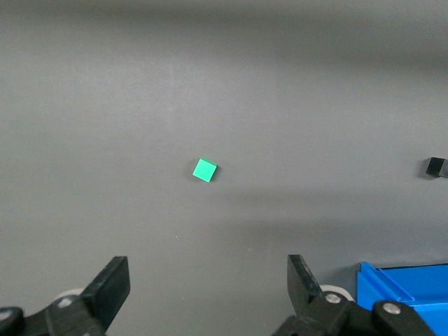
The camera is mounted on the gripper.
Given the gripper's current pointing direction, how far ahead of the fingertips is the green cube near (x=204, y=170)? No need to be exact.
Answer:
Approx. 391 millimetres
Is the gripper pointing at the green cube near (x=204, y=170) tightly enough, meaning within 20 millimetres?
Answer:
No
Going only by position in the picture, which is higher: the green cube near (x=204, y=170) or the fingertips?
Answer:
The green cube near (x=204, y=170)
